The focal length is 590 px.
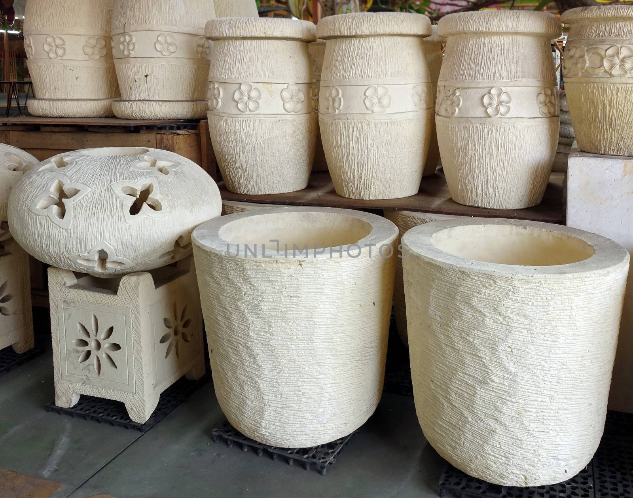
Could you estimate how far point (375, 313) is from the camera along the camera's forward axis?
5.43ft

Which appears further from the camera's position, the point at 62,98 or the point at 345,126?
the point at 62,98

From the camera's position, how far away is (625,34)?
168 cm

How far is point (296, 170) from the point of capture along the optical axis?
2395 millimetres

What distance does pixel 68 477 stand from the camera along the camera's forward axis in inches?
63.9

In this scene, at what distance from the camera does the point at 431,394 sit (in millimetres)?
1546

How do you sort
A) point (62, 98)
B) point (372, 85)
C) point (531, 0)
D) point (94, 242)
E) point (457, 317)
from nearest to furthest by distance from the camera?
1. point (457, 317)
2. point (94, 242)
3. point (372, 85)
4. point (62, 98)
5. point (531, 0)

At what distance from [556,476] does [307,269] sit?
79 centimetres

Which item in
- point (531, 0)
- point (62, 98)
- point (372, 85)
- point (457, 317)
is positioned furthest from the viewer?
point (531, 0)

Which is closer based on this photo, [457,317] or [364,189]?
[457,317]

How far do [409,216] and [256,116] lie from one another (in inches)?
26.7

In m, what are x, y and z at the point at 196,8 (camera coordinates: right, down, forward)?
(-0.51, -1.02, 2.52)

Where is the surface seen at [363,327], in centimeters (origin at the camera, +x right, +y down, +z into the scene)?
(13, 22, 163)

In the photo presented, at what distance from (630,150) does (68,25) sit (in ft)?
7.63

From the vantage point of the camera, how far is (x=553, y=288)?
51.1 inches

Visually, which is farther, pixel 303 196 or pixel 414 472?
pixel 303 196

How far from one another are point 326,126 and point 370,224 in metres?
0.55

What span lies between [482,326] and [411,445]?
1.88 ft

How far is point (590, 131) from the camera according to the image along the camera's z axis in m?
1.84

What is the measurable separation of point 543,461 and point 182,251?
1170mm

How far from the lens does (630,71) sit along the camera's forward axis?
169 centimetres

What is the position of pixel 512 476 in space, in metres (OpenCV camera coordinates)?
(0.48, 0.55, 1.44)

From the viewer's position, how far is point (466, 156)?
200cm
